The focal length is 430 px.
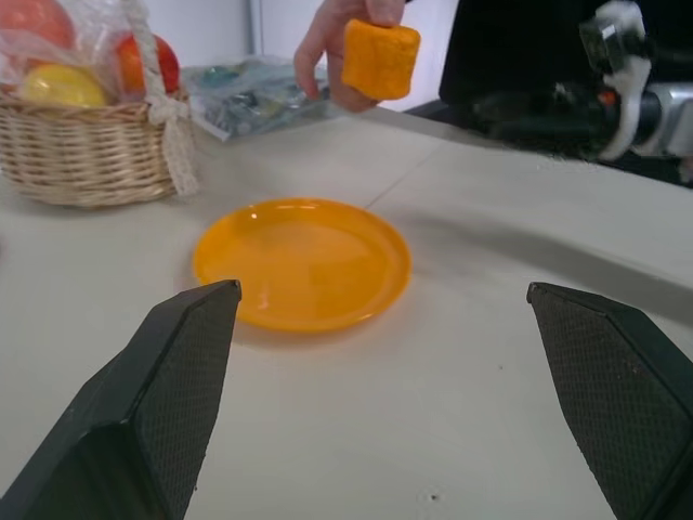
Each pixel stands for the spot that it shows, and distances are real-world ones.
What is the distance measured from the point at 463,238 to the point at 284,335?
22.6 cm

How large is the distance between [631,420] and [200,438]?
7.2 cm

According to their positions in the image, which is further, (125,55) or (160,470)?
(125,55)

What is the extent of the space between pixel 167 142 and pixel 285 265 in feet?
0.594

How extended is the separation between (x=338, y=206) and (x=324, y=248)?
5.6cm

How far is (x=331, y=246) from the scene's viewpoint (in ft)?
1.359

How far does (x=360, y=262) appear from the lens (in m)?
0.395

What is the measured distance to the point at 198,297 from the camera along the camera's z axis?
83 millimetres

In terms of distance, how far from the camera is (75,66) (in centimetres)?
38.3

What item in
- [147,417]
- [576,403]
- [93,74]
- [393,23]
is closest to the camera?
[147,417]

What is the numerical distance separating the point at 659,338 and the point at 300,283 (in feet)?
1.025

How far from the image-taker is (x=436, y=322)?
13.70 inches

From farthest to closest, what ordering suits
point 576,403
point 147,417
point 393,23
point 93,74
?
point 93,74
point 393,23
point 576,403
point 147,417

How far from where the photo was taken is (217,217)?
44.5cm

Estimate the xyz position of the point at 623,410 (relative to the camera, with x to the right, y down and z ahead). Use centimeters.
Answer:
(4.5, 2.4, 6.9)

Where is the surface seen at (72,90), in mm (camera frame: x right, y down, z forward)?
(-249, -154, 381)

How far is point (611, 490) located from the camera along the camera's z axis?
0.071m

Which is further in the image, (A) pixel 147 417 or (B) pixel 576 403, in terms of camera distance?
(B) pixel 576 403

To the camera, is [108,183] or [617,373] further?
[108,183]

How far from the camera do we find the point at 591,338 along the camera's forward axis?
0.078 m

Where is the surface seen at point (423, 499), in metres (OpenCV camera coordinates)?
(0.042, 0.132, 0.235)

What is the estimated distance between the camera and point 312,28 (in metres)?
0.369

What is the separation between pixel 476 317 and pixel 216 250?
0.236 metres
